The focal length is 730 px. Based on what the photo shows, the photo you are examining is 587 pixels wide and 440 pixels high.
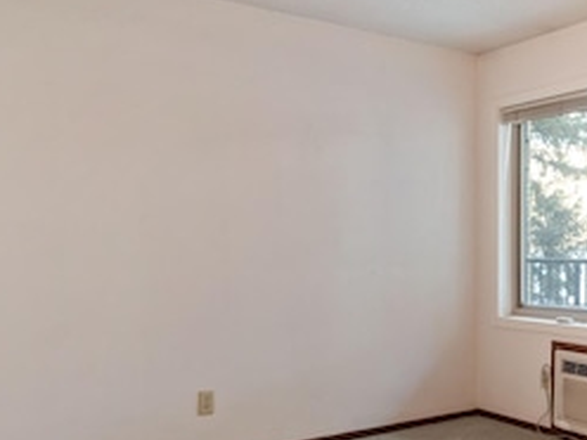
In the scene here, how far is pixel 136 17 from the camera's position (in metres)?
3.73

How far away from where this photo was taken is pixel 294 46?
4094 mm

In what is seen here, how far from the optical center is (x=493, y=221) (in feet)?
14.7

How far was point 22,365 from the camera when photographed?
11.4ft

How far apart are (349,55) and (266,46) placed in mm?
505

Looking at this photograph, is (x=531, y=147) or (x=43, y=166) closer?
(x=43, y=166)

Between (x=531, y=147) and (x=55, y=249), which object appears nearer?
(x=55, y=249)

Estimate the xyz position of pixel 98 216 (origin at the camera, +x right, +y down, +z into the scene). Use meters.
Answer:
(-0.85, -0.01, 3.62)

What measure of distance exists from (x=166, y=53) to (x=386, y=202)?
144 cm

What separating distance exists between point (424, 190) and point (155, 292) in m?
1.71

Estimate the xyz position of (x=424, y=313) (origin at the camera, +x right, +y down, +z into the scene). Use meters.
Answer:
(0.81, 0.58, 4.42)

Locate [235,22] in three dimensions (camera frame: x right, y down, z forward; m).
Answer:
(-0.26, -1.01, 3.95)

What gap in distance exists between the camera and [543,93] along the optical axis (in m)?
4.10

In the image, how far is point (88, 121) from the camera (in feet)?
11.9

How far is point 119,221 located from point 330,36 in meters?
1.53

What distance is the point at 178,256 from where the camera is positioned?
3779 mm

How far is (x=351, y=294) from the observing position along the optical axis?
4.21 meters

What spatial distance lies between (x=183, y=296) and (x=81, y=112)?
37.9 inches

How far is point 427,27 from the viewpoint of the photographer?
4.14m

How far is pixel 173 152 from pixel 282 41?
861mm
